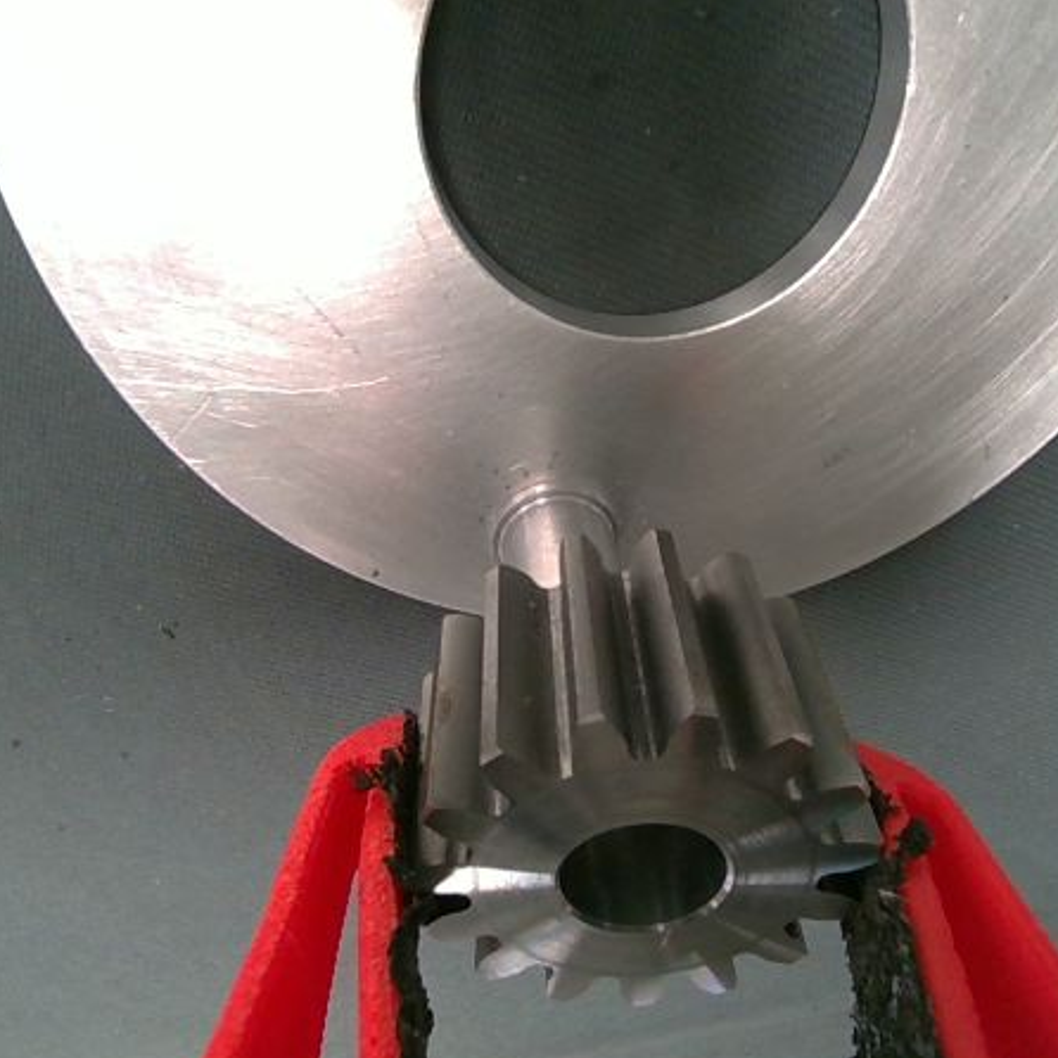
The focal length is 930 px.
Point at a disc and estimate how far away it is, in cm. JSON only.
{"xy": [198, 122], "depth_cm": 9.2}
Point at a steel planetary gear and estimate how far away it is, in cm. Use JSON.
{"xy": [646, 795], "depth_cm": 7.5}
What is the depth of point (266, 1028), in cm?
6.3
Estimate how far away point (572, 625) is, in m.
0.08
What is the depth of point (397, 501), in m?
0.12
